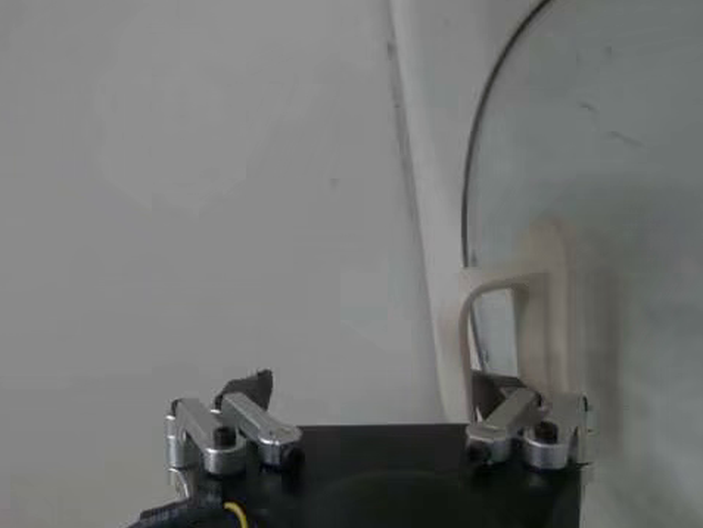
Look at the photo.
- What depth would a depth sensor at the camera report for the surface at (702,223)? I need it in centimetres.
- 15.1 cm.
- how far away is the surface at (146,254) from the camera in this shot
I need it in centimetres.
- 42.5 cm.
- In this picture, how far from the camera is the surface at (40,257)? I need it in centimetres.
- 40.9 cm.
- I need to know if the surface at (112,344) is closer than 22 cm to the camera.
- No.
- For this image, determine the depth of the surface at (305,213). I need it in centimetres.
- 44.7 cm.
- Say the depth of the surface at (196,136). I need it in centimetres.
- 41.7 cm.
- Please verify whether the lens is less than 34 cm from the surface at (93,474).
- No.
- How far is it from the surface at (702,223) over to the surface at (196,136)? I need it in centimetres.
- 37.4 cm.
